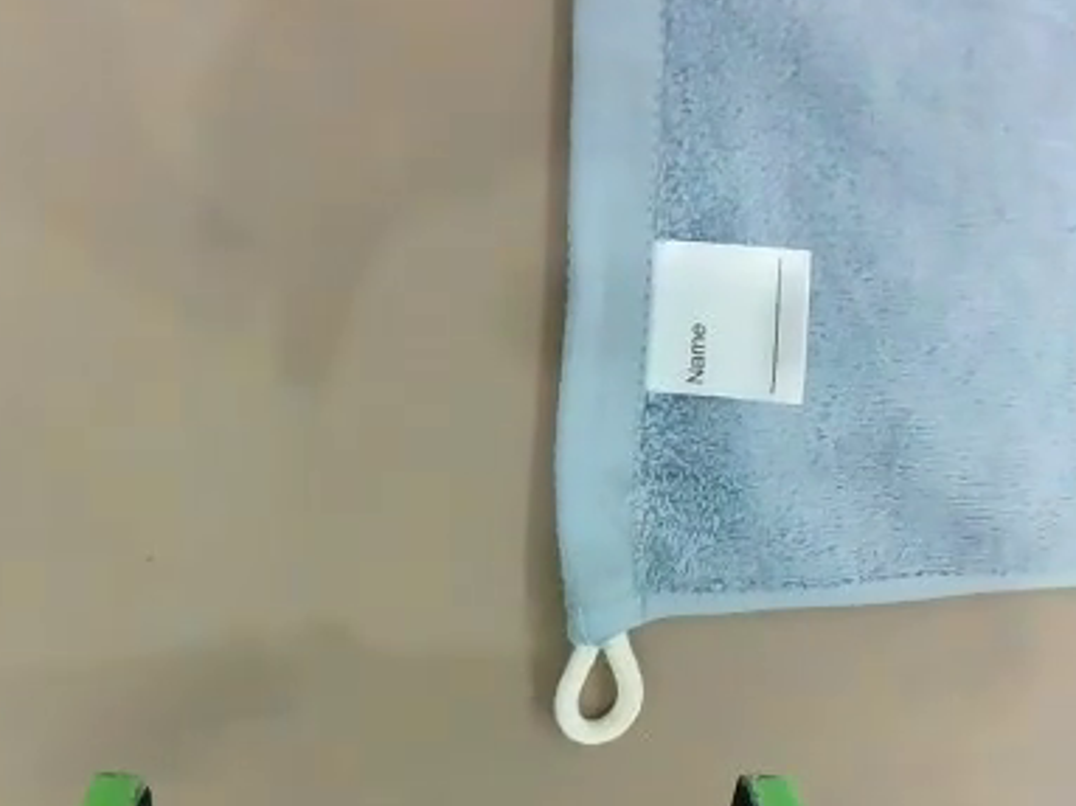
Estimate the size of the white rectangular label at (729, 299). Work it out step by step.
Real size ~ 3.2 cm
Opposite edges: (722, 397), (734, 245)
Apparent size = sqrt((734 - 722)**2 + (397 - 245)**2) = 152 px
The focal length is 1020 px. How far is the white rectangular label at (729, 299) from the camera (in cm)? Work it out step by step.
Distance = focal length * real size / apparent size = 1020 * 3.2 / 152 = 21.5 cm
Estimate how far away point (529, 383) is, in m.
0.206
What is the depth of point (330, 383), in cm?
20.1
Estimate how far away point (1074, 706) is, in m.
0.260
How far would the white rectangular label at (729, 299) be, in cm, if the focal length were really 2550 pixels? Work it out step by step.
Distance = focal length * real size / apparent size = 2550 * 3.2 / 152 = 53.7 cm
